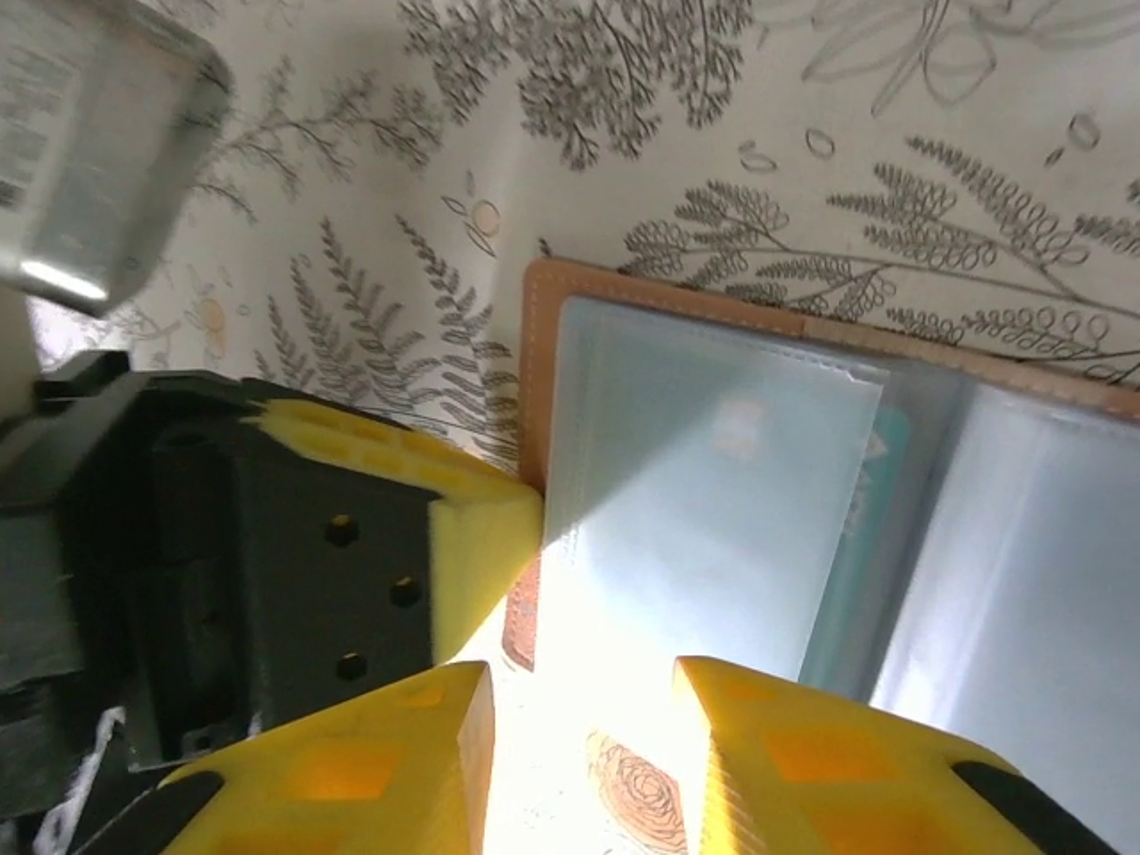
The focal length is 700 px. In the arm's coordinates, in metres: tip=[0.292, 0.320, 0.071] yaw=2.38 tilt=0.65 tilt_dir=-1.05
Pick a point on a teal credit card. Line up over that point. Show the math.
Teal credit card: pixel (852, 570)
Where the gripper would land: (725, 564)
Gap right in the image ≈ 0.022 m
Gap up in the image ≈ 0.004 m
Image right, in the arm's axes = (cos(yaw), sin(yaw)) = (cos(2.38), sin(2.38)) = (-0.724, 0.690)
Image up, in the arm's axes = (-sin(yaw), cos(yaw)) = (-0.690, -0.724)
Move = gap right × image right + gap up × image up = 0.022 × (-0.724, 0.690) + 0.004 × (-0.690, -0.724) = (-0.019, 0.012) m
Goal = tip + move = (0.292, 0.320) + (-0.019, 0.012) = (0.273, 0.332) m
Length of the move = √((-0.019)² + 0.012²) = 0.022 m
Already lined up (within 0.02 m)? 0.022 ≥ 0.02, so no
